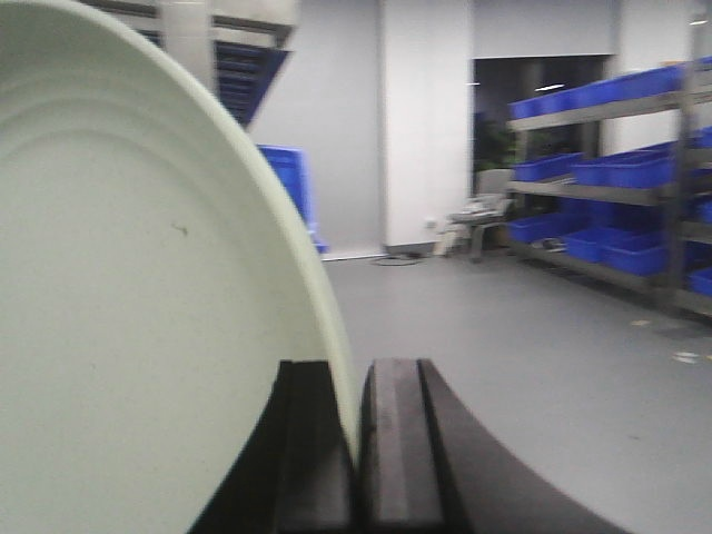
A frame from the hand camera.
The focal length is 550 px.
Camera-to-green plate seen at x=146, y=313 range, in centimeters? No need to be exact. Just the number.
15
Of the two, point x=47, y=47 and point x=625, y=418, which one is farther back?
point x=625, y=418
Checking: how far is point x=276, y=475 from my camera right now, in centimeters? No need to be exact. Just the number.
8
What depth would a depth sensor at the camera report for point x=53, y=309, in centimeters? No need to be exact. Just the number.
16
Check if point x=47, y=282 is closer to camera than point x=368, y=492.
no
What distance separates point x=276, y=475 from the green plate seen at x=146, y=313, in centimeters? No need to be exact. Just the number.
9
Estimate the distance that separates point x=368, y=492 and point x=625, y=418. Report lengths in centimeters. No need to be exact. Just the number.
230
